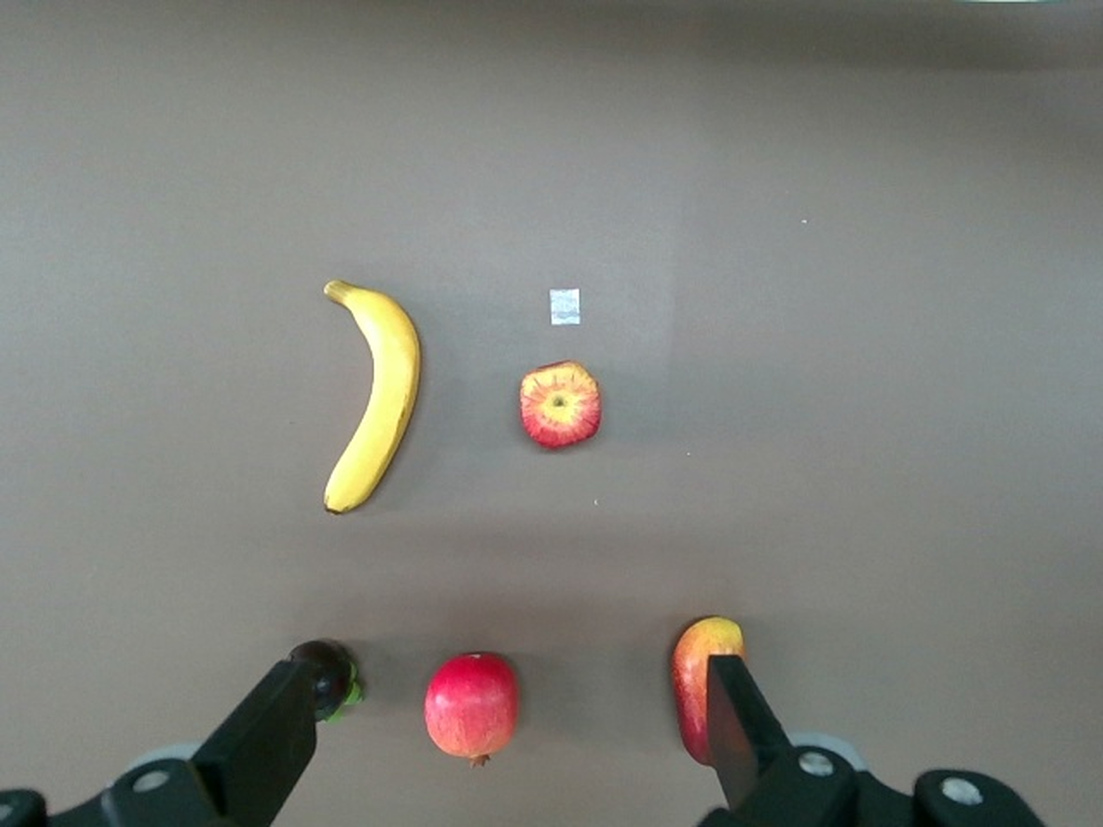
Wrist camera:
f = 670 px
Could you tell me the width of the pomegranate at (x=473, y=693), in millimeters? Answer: 73 mm
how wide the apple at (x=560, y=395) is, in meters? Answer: 0.061 m
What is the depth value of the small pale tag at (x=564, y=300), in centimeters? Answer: 56.5 cm
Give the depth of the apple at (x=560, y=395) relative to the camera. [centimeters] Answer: 50.9 cm
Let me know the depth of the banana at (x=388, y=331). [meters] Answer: 0.535 m
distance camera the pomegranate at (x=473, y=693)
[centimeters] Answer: 51.6 cm
